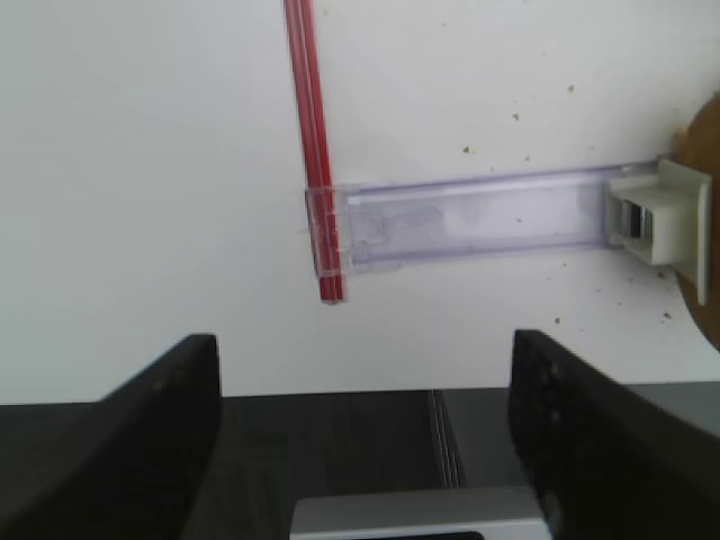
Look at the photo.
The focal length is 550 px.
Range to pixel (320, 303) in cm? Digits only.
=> 25.1
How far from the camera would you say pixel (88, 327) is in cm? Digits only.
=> 26.5
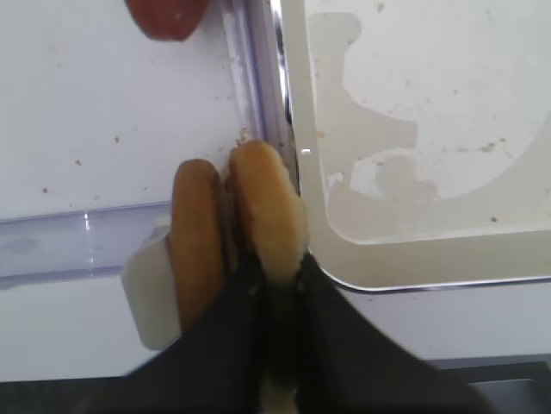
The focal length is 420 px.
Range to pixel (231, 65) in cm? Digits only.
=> 17.5
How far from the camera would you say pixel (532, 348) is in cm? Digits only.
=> 21.1
